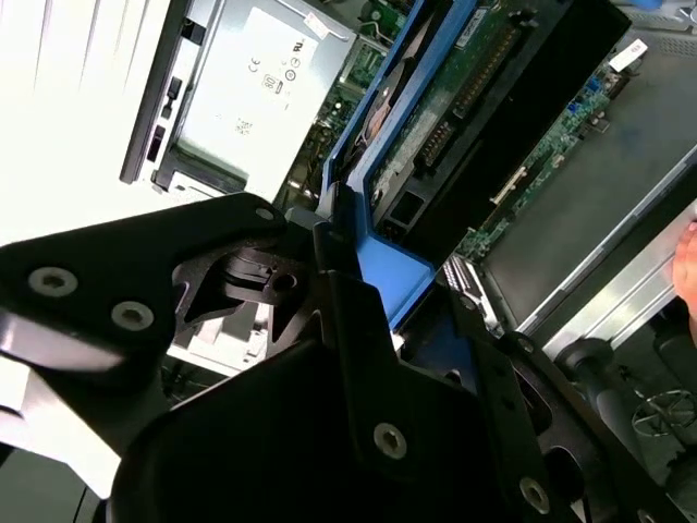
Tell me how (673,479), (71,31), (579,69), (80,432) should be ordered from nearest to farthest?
(80,432) → (579,69) → (71,31) → (673,479)

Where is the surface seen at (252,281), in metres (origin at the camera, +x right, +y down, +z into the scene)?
(-0.024, 0.006, 0.107)

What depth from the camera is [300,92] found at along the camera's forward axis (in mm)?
276

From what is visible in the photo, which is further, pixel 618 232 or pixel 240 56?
pixel 618 232

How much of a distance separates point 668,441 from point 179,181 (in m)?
2.206

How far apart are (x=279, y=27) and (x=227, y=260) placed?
0.680 ft

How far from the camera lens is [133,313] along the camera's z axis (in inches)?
2.71

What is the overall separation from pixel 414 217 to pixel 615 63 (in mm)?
333

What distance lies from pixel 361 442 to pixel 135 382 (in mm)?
36

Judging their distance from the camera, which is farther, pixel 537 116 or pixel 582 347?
pixel 582 347

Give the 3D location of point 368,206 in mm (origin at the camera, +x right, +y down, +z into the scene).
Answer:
(7, -17, 141)

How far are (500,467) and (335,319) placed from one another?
3.9 cm

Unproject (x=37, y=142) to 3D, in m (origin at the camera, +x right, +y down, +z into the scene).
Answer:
(-0.331, -0.125, 0.456)

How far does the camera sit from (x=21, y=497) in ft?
4.886

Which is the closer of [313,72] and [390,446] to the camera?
[390,446]

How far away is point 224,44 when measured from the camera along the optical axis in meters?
0.261

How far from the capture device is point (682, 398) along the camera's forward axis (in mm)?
1734

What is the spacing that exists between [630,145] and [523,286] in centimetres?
14.8

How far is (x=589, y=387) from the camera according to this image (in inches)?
22.94

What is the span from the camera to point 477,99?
11.3 centimetres

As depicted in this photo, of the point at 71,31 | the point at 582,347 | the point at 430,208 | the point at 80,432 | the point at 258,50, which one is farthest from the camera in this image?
the point at 582,347

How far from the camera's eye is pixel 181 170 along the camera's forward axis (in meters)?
0.292

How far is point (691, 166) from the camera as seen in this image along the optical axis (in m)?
0.291
